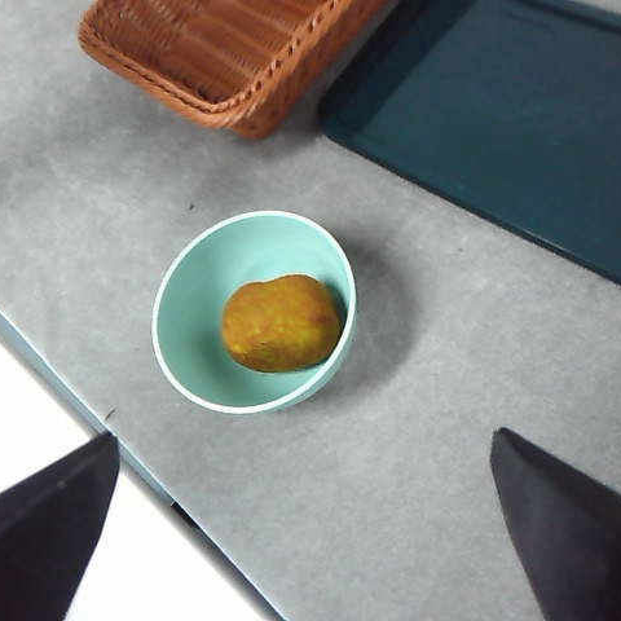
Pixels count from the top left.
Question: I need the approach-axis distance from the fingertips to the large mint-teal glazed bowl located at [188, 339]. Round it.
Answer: 9 inches or so.

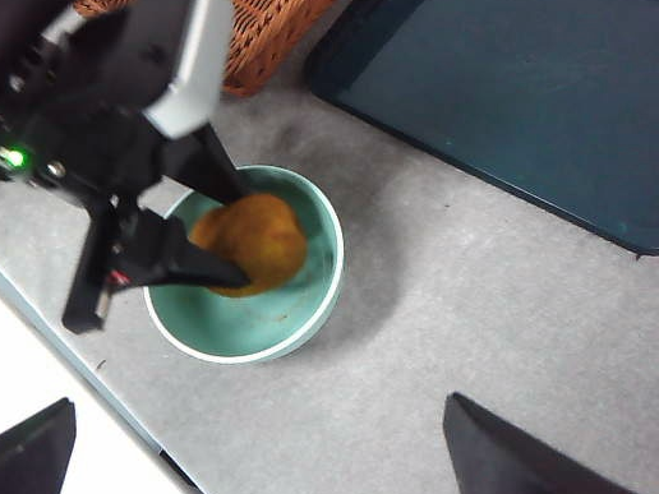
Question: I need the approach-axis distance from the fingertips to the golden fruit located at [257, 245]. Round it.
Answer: 7 inches or so.

